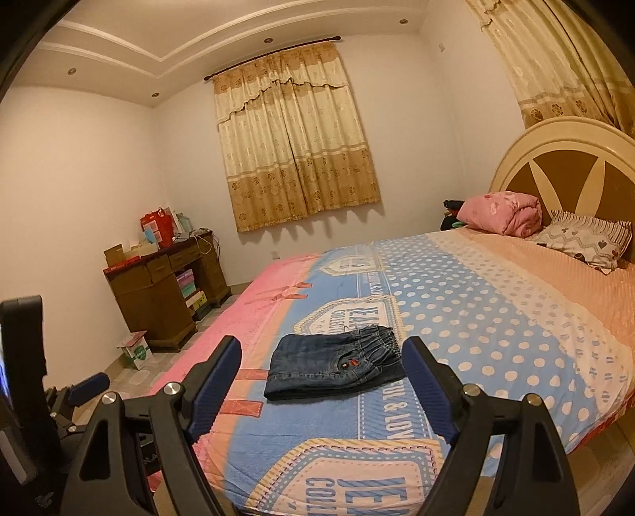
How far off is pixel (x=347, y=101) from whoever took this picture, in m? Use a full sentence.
Pixel (x=347, y=101) is at a depth of 2.01 m.
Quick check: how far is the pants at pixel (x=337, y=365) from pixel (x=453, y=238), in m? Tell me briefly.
Straight-line distance, the pants at pixel (x=337, y=365) to pixel (x=453, y=238): 1.26 m.
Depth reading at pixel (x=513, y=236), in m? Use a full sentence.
The camera is separated from pixel (x=513, y=236) by 1.09 m.
